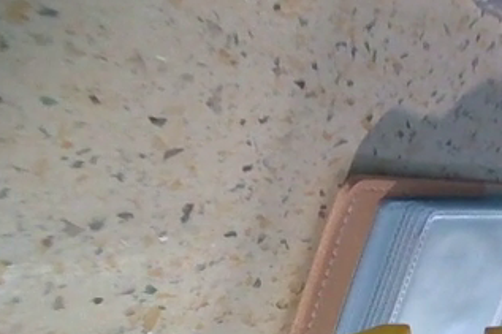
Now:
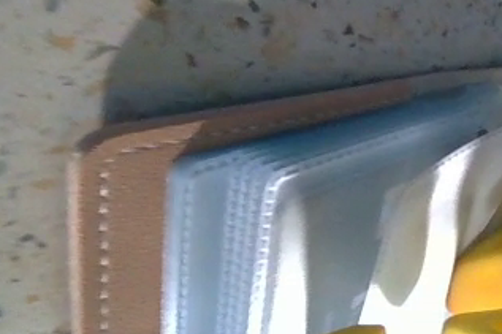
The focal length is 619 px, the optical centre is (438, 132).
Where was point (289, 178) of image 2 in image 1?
[434, 214]
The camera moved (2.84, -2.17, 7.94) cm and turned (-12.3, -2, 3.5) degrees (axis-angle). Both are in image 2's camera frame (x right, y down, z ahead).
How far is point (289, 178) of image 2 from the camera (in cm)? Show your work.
Same point in image 1: (434, 214)
Lens distortion: small
Without the rotation = (434, 214) rotated by (12.3, 2, -3.5) degrees = (457, 80)
Disparity in x = 457 − 289 = 168 px
Pixels from centre = 457 − 438 = 19 px
Depth = (focal length × move right − pixels from centre × move ahead) ÷ disparity = (619 × 2.84 − 19 × 7.94) ÷ 168 = (1757.96 − 150.86) ÷ 168 = 1607.1 ÷ 168 = 9.6 cm
